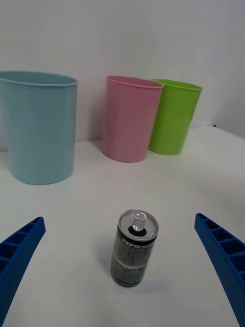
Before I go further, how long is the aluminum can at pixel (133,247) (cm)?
11.2 centimeters

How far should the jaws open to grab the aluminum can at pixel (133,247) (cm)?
4.9 centimeters

